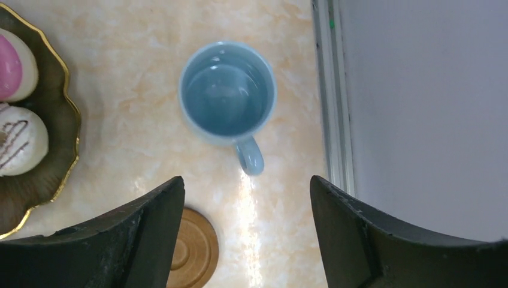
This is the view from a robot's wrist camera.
(1) The light-blue cup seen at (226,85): still ahead of the fingertips after they advance 11 cm in the direction they face?
Solution: yes
(2) So if I just push forward from here, do I pass within 4 cm of the light-blue cup?
Solution: no
